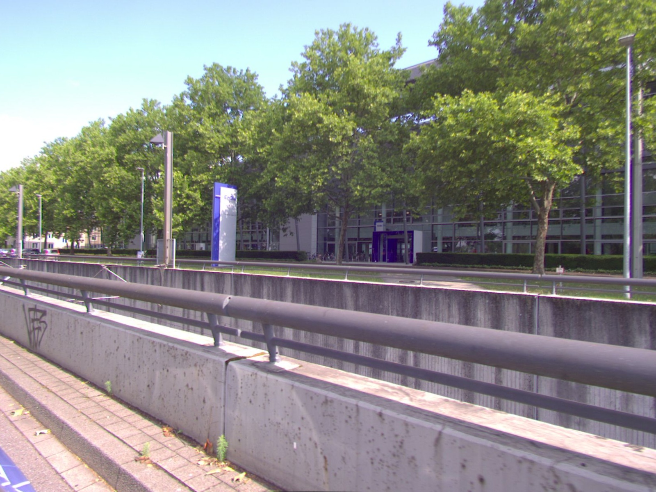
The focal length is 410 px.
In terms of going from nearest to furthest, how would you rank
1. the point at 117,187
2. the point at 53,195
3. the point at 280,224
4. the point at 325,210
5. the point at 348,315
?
1. the point at 348,315
2. the point at 325,210
3. the point at 280,224
4. the point at 117,187
5. the point at 53,195

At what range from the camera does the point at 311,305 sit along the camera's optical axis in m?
12.5

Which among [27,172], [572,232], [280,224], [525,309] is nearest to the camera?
[525,309]

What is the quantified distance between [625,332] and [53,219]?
72933 mm

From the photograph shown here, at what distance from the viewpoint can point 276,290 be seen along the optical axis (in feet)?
44.2

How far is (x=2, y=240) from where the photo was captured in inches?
2726

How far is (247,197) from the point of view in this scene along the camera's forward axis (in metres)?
29.4

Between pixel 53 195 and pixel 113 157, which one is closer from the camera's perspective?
pixel 113 157

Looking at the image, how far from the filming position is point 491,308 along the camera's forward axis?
361 inches

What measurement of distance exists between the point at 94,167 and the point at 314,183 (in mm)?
32847

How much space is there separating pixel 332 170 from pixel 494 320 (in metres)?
15.9

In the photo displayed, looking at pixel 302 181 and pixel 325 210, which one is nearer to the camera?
pixel 302 181

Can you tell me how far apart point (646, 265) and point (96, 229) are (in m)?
61.7

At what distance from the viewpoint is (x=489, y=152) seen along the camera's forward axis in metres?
17.2

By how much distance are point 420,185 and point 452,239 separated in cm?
2584

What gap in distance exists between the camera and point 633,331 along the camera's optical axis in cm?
759

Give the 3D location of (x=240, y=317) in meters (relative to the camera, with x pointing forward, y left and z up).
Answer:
(14.60, 3.15, -2.50)

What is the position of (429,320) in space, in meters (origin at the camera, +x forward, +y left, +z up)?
(10.04, -2.45, -1.77)

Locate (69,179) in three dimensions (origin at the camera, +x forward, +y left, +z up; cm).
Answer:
(5521, 3581, 893)

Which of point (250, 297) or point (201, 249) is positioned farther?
point (201, 249)

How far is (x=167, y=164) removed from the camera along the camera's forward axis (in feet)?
118

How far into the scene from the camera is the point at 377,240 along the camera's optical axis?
5971 cm

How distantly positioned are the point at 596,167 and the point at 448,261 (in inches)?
737
